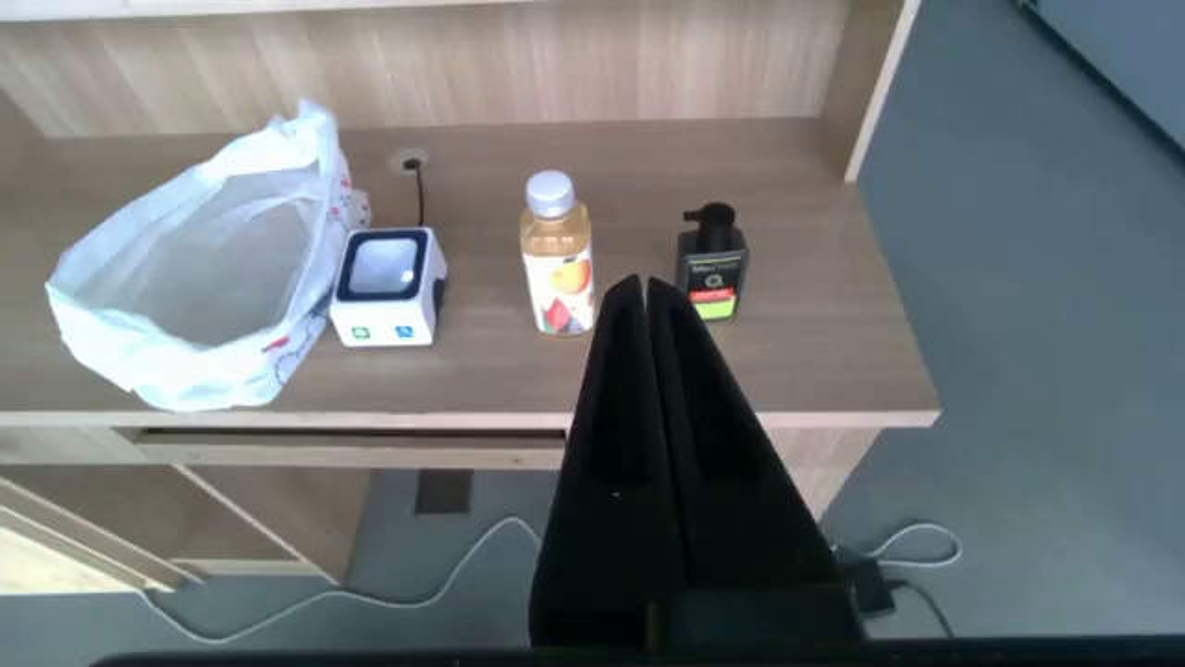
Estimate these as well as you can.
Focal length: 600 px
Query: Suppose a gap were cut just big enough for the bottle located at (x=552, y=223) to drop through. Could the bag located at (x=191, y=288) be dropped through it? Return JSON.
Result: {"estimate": "no"}
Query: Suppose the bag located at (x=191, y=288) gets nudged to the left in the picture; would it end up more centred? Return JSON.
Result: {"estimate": "no"}
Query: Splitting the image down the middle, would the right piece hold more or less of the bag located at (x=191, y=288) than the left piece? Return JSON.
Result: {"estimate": "less"}
